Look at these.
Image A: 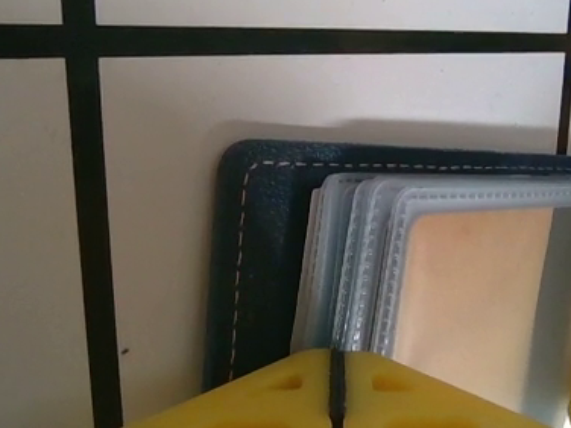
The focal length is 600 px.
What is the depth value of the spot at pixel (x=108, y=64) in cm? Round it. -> 8 centimeters
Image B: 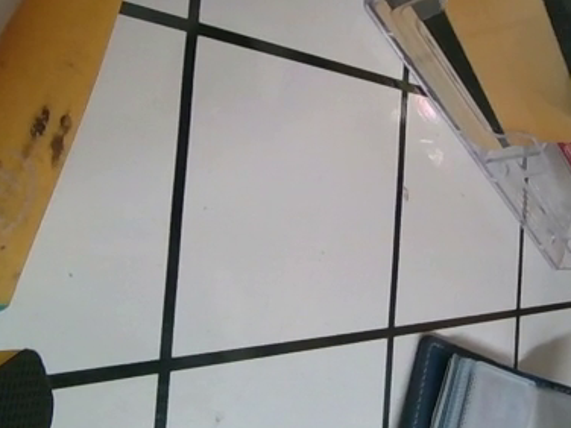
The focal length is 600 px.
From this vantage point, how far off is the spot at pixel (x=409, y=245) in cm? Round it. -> 25 centimeters
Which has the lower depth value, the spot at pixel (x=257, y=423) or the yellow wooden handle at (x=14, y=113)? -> the yellow wooden handle at (x=14, y=113)
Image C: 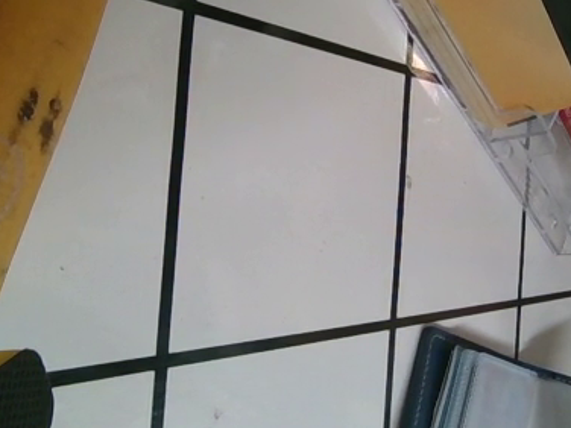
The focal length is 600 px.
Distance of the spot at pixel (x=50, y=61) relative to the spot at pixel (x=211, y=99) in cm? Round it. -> 6 centimeters
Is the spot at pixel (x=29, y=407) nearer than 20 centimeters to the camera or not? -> yep
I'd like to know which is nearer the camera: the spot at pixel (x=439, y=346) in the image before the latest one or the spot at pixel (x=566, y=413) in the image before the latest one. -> the spot at pixel (x=439, y=346) in the image before the latest one
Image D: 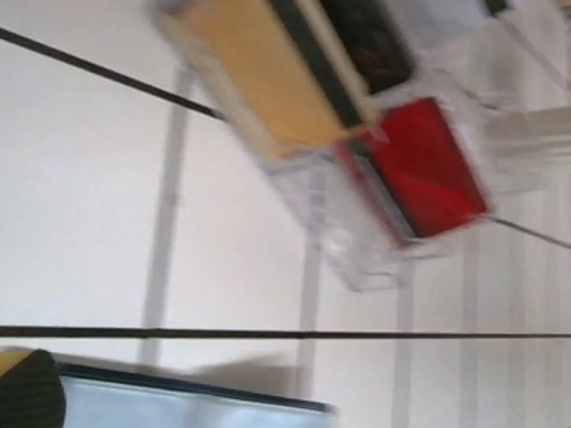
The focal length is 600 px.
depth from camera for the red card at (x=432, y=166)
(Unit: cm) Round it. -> 31 centimeters
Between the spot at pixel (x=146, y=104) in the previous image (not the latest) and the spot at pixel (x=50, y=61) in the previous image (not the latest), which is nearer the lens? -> the spot at pixel (x=50, y=61) in the previous image (not the latest)
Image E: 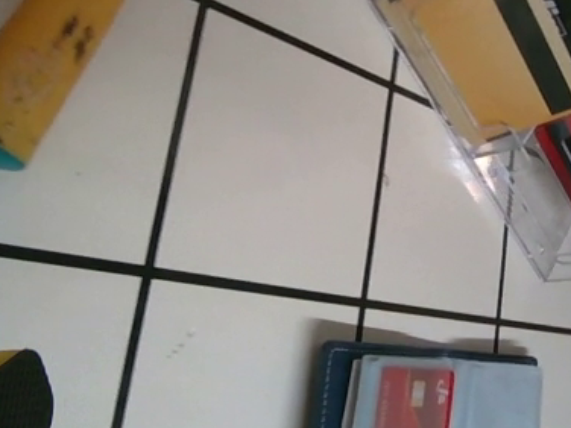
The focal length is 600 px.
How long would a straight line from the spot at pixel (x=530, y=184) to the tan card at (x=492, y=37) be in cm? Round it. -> 12 centimeters
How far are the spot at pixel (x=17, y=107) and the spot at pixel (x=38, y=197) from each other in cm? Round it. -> 4 centimeters
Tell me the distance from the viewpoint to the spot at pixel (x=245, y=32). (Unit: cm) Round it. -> 23 centimeters
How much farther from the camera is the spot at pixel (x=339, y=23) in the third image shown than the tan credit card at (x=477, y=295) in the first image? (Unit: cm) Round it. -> 10 centimeters
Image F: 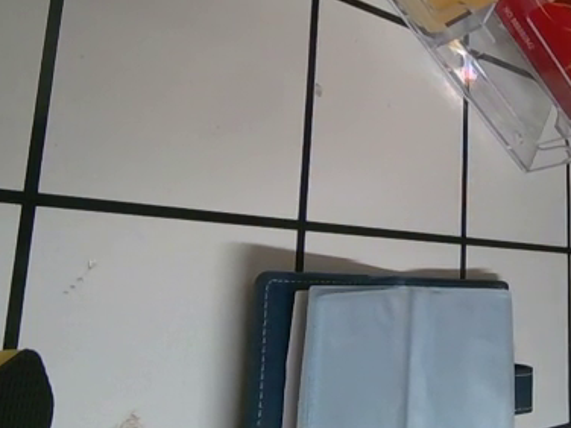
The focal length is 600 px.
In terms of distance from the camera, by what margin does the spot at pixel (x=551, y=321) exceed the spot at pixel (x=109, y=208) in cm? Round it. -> 14 centimeters
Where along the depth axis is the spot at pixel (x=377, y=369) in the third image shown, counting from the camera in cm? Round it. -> 23 centimeters
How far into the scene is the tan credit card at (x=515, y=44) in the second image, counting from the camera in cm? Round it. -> 22 centimeters
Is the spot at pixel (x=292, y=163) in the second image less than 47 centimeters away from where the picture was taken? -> yep
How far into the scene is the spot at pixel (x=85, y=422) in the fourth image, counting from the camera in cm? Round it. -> 22 centimeters
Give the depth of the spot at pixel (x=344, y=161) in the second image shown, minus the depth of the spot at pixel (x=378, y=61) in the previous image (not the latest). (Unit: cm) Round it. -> -5 centimeters
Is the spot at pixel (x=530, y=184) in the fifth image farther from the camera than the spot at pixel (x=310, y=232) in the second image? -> yep
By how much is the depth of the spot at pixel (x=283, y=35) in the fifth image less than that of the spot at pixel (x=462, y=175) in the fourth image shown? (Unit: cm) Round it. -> 7 centimeters
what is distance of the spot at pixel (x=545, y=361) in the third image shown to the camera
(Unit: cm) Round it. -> 32 centimeters
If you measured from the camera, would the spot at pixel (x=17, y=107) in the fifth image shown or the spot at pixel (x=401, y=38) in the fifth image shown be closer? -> the spot at pixel (x=17, y=107) in the fifth image shown
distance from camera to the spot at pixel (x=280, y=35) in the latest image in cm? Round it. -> 23 centimeters
